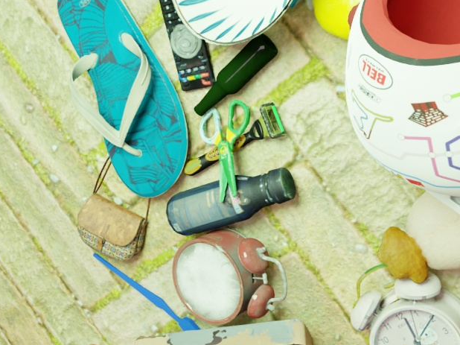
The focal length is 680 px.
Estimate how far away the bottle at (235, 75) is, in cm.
79.9
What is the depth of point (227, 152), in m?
0.80
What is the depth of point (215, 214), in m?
0.79
